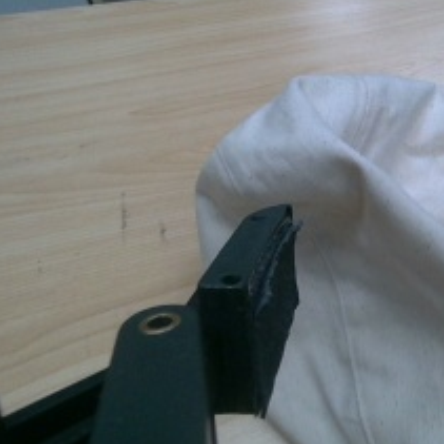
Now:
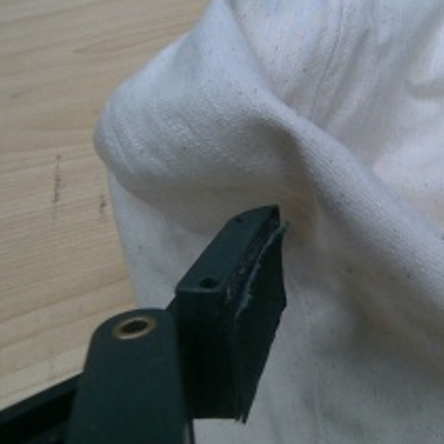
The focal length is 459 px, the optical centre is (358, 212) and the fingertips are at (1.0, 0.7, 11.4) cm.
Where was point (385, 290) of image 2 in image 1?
[410, 265]
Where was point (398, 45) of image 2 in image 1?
[401, 118]
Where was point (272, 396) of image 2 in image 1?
[314, 360]
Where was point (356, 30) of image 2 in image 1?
[376, 107]
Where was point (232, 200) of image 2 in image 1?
[302, 212]
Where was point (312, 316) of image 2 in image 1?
[346, 300]
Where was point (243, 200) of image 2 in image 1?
[311, 213]
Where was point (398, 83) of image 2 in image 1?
[399, 144]
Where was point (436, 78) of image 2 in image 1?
[425, 143]
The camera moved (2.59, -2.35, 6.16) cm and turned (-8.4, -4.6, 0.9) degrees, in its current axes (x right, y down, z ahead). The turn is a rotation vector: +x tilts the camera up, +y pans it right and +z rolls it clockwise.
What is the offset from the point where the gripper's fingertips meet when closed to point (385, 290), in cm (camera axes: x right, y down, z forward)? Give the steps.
In image 1: (410, 265)
Lens distortion: small
Without the rotation = (410, 265) rotated by (8.4, 4.6, -0.9) degrees = (448, 197)
Parallax in y = 197 − 290 = -93 px
Pixels from centre = 197 − 212 = -15 px
Depth = (focal length × move down − pixels from centre × move ahead) / parallax = (459 × (-2.35) − (-15) × 6.16) / (-93) = (-1078.65 − (-92.4)) / (-93) = -986.25 / (-93) = 10.6 cm
Right of the camera = (x − centre x) × depth / focal length = (385 − 358) × 10.6 / 459 = 0.6 cm
Down from the camera = (y − centre y) × depth / focal length = (290 − 212) × 10.6 / 459 = 1.8 cm
From the fingertips = (right, down, depth) − fingertips = (0.6, 1.8, 10.6) − (1.0, 0.7, 11.4) = (-0.4, 1.1, -0.8) cm
Is that point where the fingertips would close? yes
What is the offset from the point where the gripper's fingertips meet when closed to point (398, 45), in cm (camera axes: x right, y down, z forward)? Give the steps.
In image 1: (401, 118)
Lens distortion: small
Without the rotation = (401, 118) rotated by (8.4, 4.6, -0.9) degrees = (439, 43)
Parallax in x = 439 − 398 = 41 px
Pixels from centre = 439 − 358 = 81 px
Depth = (focal length × move right − pixels from centre × move ahead) / parallax = (459 × 2.59 − 81 × 6.16) / 41 = (1188.81 − 498.96) / 41 = 689.85 / 41 = 16.8 cm
Right of the camera = (x − centre x) × depth / focal length = (398 − 358) × 16.8 / 459 = 1.5 cm
Down from the camera = (y − centre y) × depth / focal length = (45 − 212) × 16.8 / 459 = -6.1 cm
From the fingertips = (right, down, depth) − fingertips = (1.5, -6.1, 16.8) − (1.0, 0.7, 11.4) = (0.5, -6.8, 5.4) cm
Is that point where the fingertips would close? no
